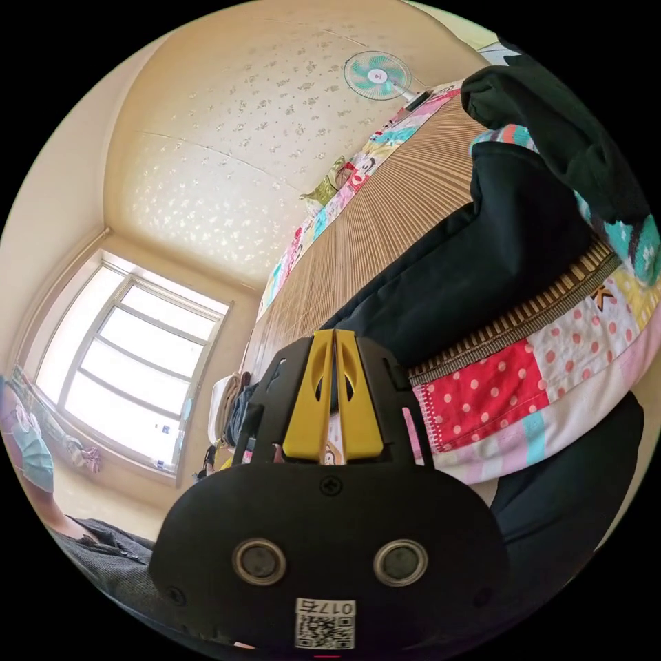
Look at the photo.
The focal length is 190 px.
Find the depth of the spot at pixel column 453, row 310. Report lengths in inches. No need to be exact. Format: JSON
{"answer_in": 6}
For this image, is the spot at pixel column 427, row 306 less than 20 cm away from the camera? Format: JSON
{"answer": true}
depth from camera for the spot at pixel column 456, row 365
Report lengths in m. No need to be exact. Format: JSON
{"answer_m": 0.15}
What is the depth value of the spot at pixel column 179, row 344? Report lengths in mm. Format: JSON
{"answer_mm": 1507}
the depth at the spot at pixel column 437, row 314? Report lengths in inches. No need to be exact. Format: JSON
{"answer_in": 6}
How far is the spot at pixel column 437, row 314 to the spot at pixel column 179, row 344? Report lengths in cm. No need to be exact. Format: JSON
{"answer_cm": 206}
